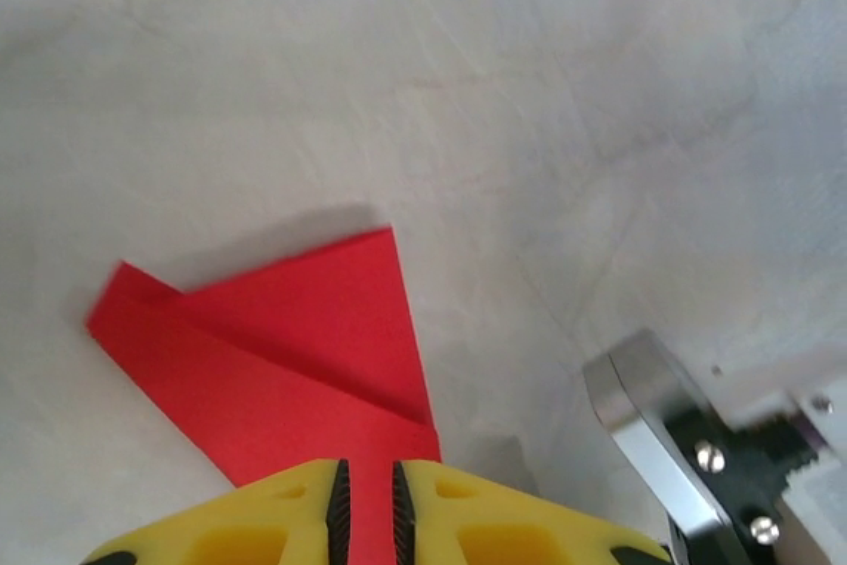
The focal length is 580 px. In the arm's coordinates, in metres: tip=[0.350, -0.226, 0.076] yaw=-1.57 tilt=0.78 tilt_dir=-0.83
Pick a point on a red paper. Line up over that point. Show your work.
Red paper: at (283, 364)
Spot straight below the gripper: (227, 425)
Gap right in the image ≈ 0.015 m
Gap up in the image ≈ 0.014 m
Image right, in the arm's axes = (cos(yaw), sin(yaw)) = (cos(-1.57), sin(-1.57)) = (0.001, -1.000)
Image up, in the arm's axes = (-sin(yaw), cos(yaw)) = (1.000, 0.001)
Move = gap right × image right + gap up × image up = 0.015 × (0.001, -1.000) + 0.014 × (1.000, 0.001) = (0.014, -0.015) m
New position = tip + move = (0.350, -0.226) + (0.014, -0.015) = (0.364, -0.241) m
Distance to move = √(0.014² + (-0.015)²) = 0.021 m
Lined up before moving (within 0.02 m)? 0.021 ≥ 0.02, so no
